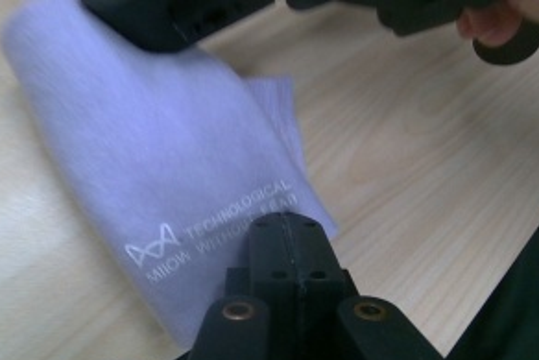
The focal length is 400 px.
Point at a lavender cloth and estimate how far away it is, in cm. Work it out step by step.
Location: (170, 135)
Endpoints: (77, 195), (247, 82)
Size in pixels = √((247 − 77)² + (195 − 82)²) = 204 px
Actual size ≈ 5.3 cm
Distance = focal length × actual size ÷ size in pixels = 400 × 5.3 ÷ 204 = 10.4 cm
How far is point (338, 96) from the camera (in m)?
0.15
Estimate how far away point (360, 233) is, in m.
0.14
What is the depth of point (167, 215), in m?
0.09
